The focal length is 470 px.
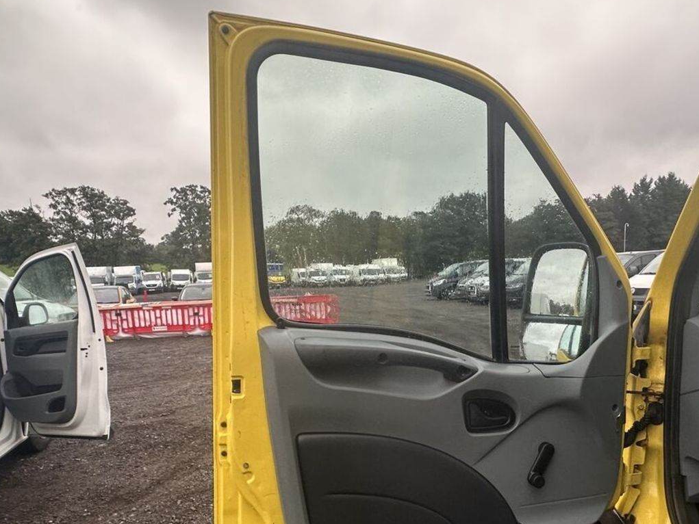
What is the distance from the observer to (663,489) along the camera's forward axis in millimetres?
1404

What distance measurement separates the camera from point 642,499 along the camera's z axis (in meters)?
1.48

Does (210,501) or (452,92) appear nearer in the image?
(452,92)

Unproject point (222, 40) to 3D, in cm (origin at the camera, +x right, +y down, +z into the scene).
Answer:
(-36, -61, 149)

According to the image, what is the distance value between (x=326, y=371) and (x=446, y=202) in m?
0.68

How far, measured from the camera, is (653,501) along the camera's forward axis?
1421mm

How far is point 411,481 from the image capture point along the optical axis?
1356mm

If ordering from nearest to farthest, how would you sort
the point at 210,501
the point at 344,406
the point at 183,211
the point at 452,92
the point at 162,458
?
the point at 344,406
the point at 452,92
the point at 210,501
the point at 162,458
the point at 183,211

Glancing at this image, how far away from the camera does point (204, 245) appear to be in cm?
6294

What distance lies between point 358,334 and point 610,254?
35.8 inches

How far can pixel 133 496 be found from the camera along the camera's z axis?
381cm

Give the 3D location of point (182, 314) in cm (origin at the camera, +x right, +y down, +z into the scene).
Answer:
(-485, 168, 1386)

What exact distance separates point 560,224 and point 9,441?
4663 mm

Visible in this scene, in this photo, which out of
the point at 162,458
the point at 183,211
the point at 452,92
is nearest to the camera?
the point at 452,92

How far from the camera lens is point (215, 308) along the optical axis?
4.87ft

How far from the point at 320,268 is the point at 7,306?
4140 mm

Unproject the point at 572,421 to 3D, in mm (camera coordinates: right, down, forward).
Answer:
(734, 530, 1429)

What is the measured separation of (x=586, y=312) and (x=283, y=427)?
1086mm

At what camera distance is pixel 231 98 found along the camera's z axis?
4.76 ft

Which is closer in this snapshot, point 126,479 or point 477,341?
point 477,341

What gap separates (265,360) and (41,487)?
13.2ft

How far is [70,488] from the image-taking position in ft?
13.0

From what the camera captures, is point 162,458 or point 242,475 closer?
point 242,475
